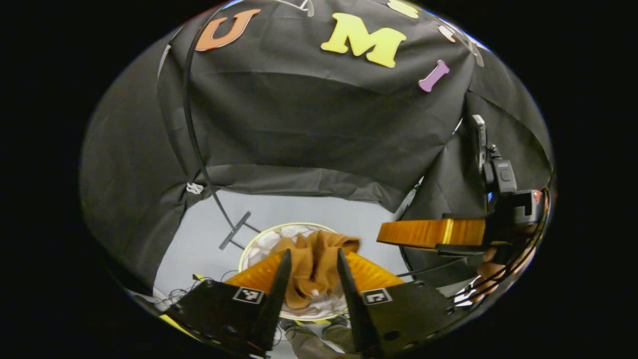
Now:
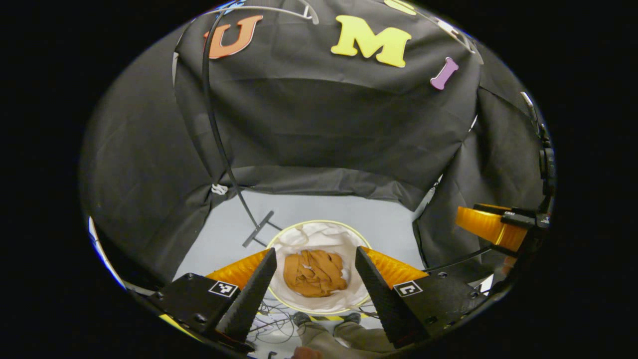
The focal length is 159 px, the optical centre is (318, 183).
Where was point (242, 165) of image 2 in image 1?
[218, 163]
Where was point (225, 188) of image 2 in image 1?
[200, 187]
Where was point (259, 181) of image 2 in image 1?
[235, 180]
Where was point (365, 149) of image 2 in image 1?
[346, 149]
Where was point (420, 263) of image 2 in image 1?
[402, 265]
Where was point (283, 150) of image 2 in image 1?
[261, 148]
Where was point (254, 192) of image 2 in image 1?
[230, 191]
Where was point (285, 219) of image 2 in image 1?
[263, 220]
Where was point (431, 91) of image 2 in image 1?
[418, 93]
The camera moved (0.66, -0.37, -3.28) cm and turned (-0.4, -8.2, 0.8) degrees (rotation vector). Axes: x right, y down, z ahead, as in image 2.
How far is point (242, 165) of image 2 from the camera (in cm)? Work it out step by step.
Match in image 1: (218, 163)
Lens distortion: too large to triangulate
Depth ≈ 92.9 cm
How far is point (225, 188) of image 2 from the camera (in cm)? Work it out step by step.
Match in image 1: (200, 187)
Lens distortion: too large to triangulate
Depth ≈ 105.6 cm
